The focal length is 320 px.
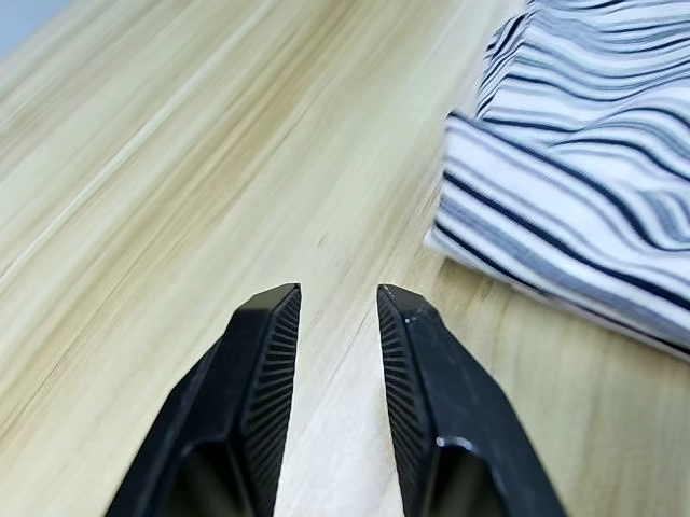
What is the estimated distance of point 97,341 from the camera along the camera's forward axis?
17.9 centimetres

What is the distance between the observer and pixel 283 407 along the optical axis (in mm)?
76

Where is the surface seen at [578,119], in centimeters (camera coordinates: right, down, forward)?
(11.0, -7.5, 15.5)

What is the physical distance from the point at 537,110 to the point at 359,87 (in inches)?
4.62

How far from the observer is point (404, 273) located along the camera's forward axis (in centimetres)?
14.9

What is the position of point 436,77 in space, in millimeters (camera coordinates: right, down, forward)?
(57, -128, 208)

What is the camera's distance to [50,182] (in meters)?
0.281

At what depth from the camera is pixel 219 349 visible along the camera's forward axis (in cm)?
6.5

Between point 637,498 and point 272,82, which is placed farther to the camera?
point 272,82

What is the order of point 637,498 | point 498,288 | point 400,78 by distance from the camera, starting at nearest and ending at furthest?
point 637,498 < point 498,288 < point 400,78

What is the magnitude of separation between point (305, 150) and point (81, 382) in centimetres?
18.1

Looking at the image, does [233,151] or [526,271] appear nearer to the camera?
[526,271]

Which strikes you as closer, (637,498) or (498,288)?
(637,498)

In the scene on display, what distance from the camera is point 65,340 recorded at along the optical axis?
0.186 meters

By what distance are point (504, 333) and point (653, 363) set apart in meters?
0.045

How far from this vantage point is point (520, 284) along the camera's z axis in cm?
12.6

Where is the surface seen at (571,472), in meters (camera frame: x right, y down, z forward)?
(0.069, 0.060, 0.100)

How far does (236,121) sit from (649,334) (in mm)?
268

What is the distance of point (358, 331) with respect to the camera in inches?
5.55

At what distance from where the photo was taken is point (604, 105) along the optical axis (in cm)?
15.4

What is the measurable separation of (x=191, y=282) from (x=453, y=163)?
0.147 m

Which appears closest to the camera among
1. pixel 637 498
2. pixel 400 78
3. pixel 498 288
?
pixel 637 498

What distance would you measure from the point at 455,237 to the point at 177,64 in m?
0.346
